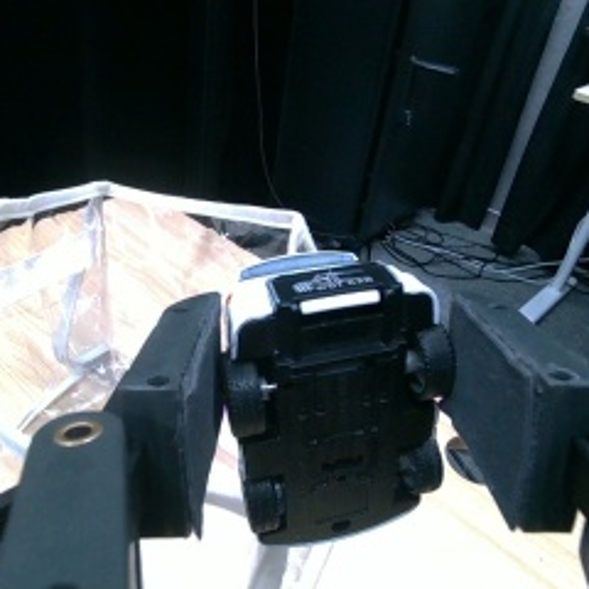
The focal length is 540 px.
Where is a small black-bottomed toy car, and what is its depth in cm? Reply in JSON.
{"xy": [339, 359], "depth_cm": 9.1}
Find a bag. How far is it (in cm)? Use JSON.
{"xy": [45, 276], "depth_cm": 37.0}
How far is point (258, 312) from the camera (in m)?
0.09
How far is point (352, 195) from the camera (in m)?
1.68
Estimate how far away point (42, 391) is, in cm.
42.8
